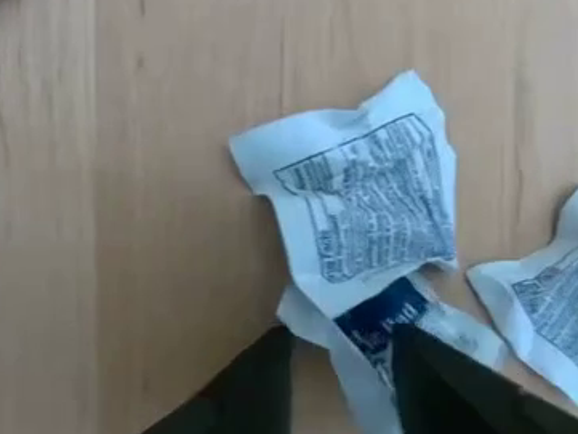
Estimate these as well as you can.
Query: Distance the end effector must still advance to draw even with the printed white packet at x=365, y=197 (mm)?
Result: approx. 8 mm
Query: How far must the end effector travel sideways and vertically to aim directly at the printed white packet at x=365, y=197 (mm)?
Result: right: 6 mm / up: 29 mm
